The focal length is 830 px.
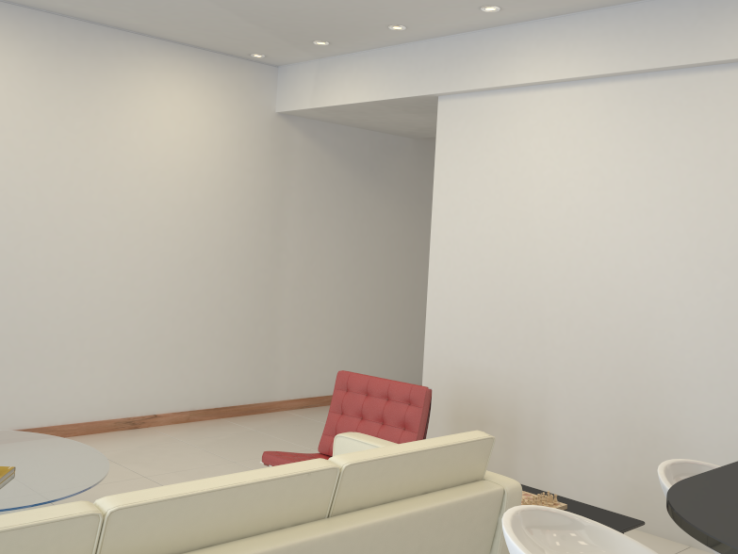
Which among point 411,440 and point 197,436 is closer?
point 411,440

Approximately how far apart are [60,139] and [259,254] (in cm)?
208

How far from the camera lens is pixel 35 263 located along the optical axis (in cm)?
621

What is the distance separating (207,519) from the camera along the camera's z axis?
2.36 meters

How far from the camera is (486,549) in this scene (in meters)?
3.20

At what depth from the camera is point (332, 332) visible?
829 cm

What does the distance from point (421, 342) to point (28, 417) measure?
427cm

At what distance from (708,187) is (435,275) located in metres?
2.15

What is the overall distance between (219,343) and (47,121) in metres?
2.39

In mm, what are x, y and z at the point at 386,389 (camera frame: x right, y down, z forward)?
(105, 652, 4952)

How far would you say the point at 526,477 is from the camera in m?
5.69

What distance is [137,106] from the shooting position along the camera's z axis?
6657 mm

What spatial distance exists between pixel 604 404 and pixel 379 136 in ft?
13.8

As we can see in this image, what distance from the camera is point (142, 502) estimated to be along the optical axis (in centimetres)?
219

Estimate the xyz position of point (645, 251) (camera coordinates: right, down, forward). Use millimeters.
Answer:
(1680, -159, 5071)

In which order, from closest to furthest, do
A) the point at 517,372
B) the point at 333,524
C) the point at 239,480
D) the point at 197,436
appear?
the point at 239,480, the point at 333,524, the point at 517,372, the point at 197,436

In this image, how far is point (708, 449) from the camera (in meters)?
4.80

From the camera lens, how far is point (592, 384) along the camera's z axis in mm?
5331

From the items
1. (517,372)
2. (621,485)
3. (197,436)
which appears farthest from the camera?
(197,436)

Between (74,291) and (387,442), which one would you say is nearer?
(387,442)

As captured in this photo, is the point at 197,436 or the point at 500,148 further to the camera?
the point at 197,436

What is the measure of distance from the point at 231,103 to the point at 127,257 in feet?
5.41

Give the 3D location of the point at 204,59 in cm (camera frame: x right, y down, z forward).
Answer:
(-142, -187, 705)
